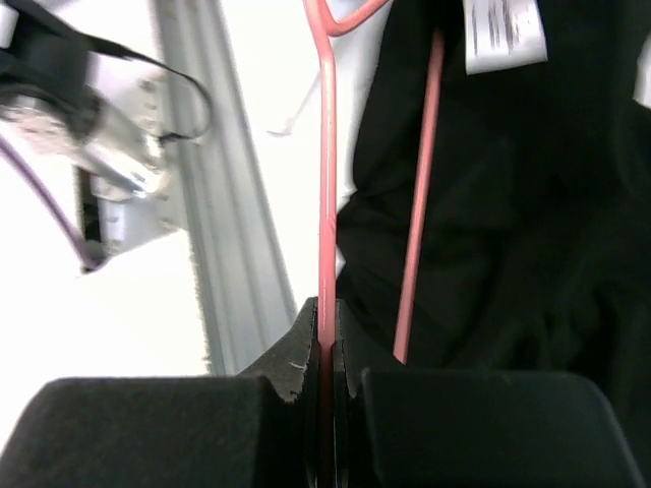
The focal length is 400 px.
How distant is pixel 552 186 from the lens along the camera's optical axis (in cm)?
26.3

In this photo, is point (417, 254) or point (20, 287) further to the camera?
point (20, 287)

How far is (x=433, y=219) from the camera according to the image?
279 mm

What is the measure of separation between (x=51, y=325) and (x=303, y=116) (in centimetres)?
32.6

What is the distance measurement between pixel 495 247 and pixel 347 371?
0.226 metres

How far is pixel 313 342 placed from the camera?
10.2cm

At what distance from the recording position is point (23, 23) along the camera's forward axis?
0.269 m

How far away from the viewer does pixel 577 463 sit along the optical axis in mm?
30

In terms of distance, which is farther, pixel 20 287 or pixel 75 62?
pixel 20 287

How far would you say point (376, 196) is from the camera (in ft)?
0.968

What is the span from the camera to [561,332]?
251mm

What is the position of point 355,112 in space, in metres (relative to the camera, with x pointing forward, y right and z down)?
(0.378, 0.024, -0.127)

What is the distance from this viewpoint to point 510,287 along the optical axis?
0.264 m

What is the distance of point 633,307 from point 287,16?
42.4cm

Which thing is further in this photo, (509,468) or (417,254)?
(417,254)

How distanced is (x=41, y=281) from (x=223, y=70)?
302 mm

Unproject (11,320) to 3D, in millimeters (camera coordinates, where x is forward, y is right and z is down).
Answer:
(411, -332, 77)

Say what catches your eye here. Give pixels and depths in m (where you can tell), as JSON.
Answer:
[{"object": "label", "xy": [504, 31]}, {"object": "shirt", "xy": [529, 203], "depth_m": 0.270}, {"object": "hanger wire", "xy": [326, 203]}]
